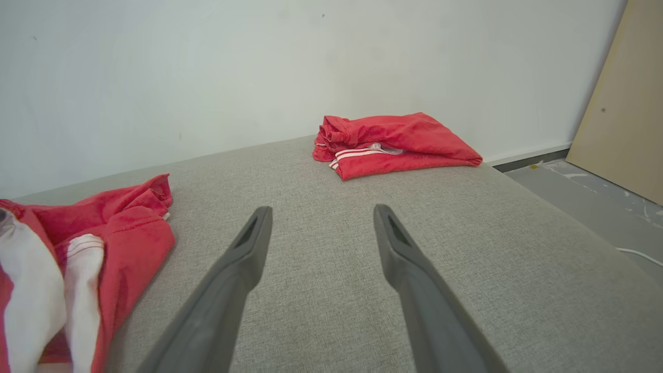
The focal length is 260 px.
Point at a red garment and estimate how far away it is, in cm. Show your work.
Location: (404, 143)
Edge pixels: (314, 148), (466, 143)
Apparent size = sqrt((466 - 314)**2 + (148 - 143)**2) = 152 px
Actual size ~ 22.0 cm
Distance from the camera = focal length * actual size / apparent size = 260 * 22.0 / 152 = 37.6 cm
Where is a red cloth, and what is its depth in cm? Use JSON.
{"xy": [118, 215], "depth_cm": 22.9}
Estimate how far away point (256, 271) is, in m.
0.089
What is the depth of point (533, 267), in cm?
21.1
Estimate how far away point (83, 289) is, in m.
0.177
